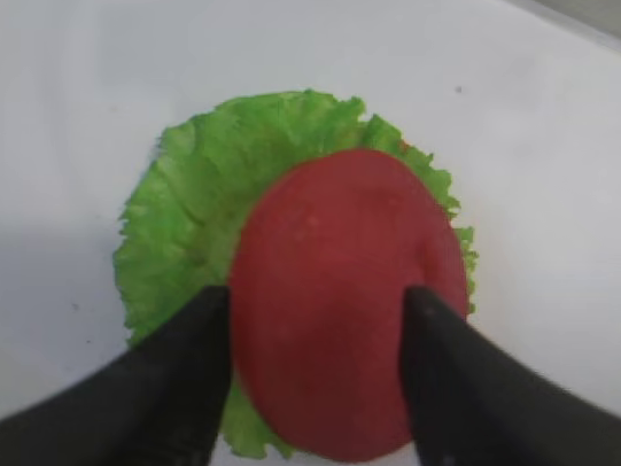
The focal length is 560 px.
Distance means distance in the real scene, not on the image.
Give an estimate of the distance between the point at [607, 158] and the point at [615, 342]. 6.3 centimeters
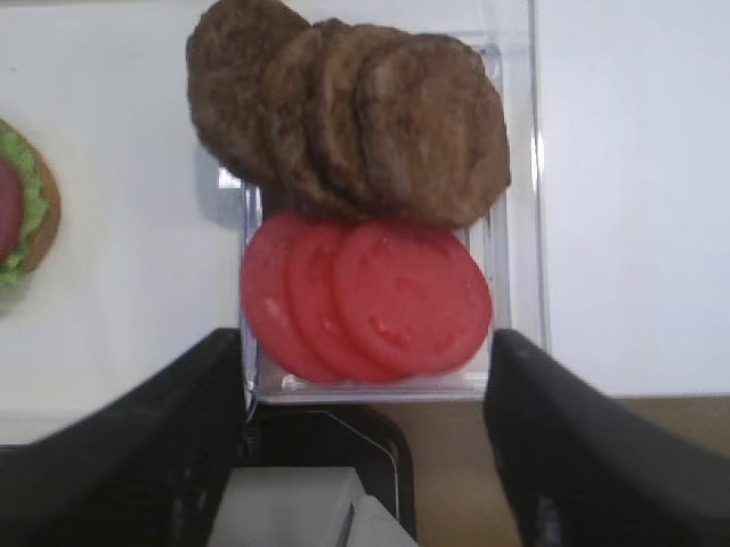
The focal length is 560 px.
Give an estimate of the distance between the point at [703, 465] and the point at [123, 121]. 30.4 centimeters
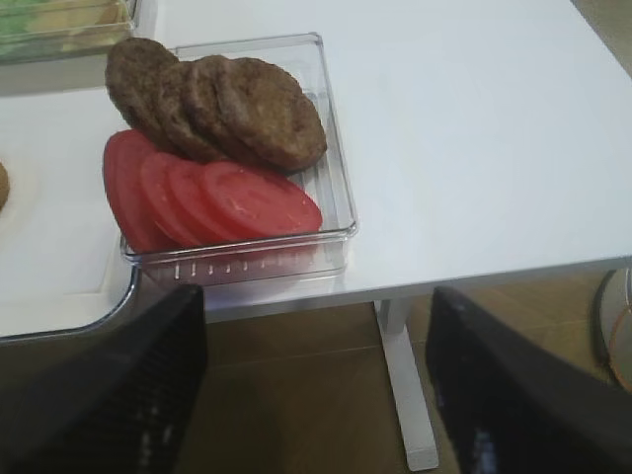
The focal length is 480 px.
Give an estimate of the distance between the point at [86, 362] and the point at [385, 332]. 98.9 centimeters
